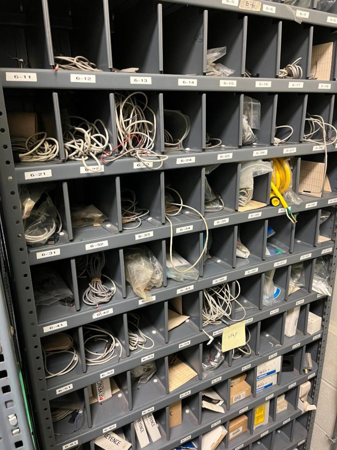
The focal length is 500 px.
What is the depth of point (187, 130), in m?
1.163
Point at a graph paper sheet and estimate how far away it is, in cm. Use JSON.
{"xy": [179, 374], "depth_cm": 131.6}
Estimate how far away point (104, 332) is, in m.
1.210
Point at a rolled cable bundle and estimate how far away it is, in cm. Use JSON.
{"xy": [171, 226], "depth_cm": 111.9}
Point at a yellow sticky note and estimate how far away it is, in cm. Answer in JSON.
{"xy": [233, 336], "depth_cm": 132.0}
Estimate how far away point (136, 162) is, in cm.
104.1
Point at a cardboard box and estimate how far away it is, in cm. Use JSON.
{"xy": [291, 321], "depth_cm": 147.8}
